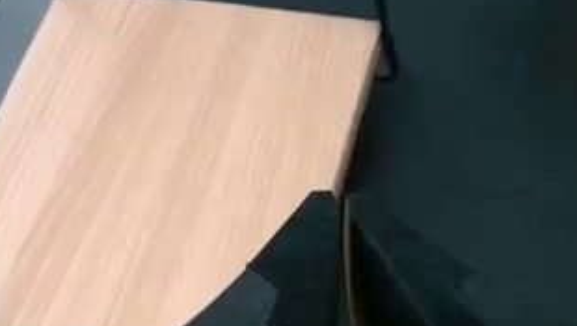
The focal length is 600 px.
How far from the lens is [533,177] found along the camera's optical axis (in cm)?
28.8

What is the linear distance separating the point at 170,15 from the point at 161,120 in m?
0.062

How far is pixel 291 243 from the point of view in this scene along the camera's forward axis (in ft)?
0.277

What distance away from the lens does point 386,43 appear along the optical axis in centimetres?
30.2

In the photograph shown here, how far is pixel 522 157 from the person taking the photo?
11.54 inches

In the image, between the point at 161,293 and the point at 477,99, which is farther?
the point at 477,99

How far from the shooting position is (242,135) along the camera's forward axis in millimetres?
286

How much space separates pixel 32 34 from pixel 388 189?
5.042 ft

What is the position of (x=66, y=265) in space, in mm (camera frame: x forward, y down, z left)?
(285, 48, 105)

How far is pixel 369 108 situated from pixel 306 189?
3.03 inches

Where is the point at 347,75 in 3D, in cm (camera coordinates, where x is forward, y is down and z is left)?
(28.3, -4.1, -2.7)

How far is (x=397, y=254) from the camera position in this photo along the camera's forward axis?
81 millimetres

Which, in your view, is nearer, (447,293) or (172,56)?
(447,293)

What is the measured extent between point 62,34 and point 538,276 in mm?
277

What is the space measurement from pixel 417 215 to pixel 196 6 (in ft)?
0.520

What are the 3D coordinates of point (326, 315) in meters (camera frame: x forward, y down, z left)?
(0.068, 0.017, -0.004)

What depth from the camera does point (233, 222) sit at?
272 millimetres

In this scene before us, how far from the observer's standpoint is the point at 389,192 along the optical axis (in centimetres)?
30.4

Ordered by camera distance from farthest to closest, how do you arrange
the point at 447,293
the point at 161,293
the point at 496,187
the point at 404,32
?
1. the point at 404,32
2. the point at 496,187
3. the point at 161,293
4. the point at 447,293

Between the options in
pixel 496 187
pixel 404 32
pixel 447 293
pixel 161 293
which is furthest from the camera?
pixel 404 32

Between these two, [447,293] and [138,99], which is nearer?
[447,293]

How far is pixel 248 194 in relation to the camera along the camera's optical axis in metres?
0.275
